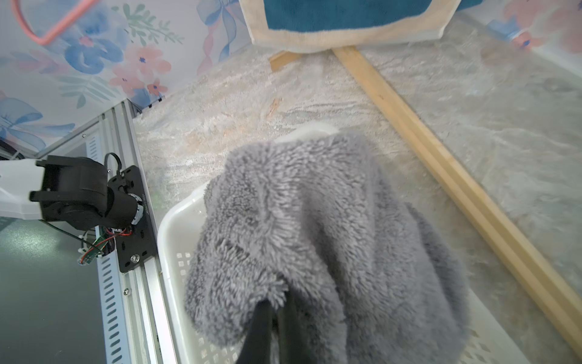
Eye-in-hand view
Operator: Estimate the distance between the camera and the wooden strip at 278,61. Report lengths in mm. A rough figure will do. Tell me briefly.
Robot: I'd estimate 448 millimetres.
